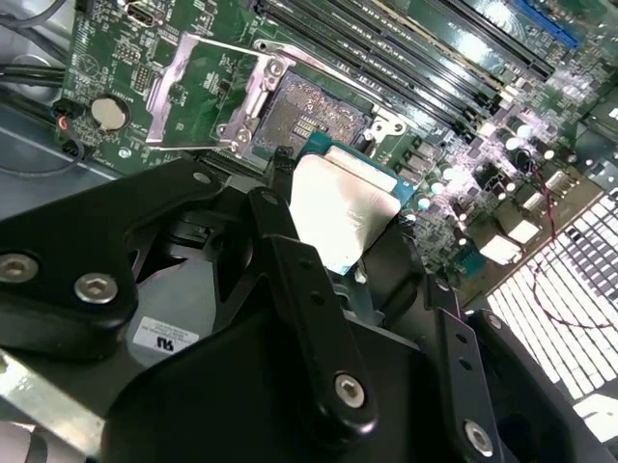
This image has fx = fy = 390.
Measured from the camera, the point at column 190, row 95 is 23.0 centimetres away.
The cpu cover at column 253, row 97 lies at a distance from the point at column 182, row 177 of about 14.1 centimetres.
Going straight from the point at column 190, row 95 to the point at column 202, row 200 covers 15.8 centimetres.
